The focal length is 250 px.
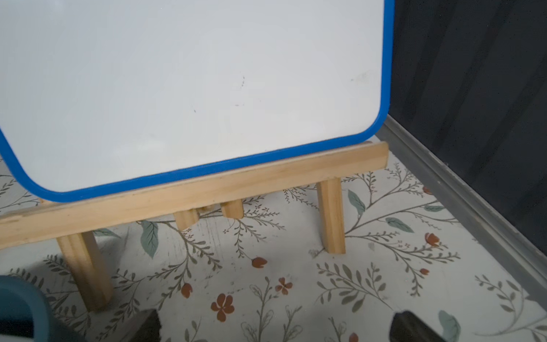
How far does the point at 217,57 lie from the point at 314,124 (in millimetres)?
59

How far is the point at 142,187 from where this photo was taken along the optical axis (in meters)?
0.14

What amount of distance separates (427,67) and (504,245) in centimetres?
21.2

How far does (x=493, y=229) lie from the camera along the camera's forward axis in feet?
0.70

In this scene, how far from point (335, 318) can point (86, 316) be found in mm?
177

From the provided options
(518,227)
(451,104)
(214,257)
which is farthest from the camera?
(451,104)

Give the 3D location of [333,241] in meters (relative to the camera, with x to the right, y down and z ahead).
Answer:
(0.047, 0.052, 0.189)

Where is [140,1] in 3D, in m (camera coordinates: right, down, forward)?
(-0.057, -0.067, 0.109)

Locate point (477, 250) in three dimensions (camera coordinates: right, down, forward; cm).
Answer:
(16.7, 6.1, 19.5)

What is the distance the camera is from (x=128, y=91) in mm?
118

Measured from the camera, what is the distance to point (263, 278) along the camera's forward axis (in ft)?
0.61

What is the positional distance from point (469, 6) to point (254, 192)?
0.29 m

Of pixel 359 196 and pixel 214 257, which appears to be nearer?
pixel 214 257

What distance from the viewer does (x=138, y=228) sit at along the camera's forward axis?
0.22 m

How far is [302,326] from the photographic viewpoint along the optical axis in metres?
0.16

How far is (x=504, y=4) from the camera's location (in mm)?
220

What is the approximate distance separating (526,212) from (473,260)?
9.4 centimetres

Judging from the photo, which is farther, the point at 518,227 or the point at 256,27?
the point at 518,227

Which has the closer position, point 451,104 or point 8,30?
point 8,30

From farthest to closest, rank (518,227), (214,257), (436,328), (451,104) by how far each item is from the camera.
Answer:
(451,104)
(518,227)
(214,257)
(436,328)

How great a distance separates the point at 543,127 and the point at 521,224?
8.8 centimetres

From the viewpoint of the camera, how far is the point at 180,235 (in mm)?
215

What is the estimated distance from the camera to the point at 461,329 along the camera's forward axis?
0.16m
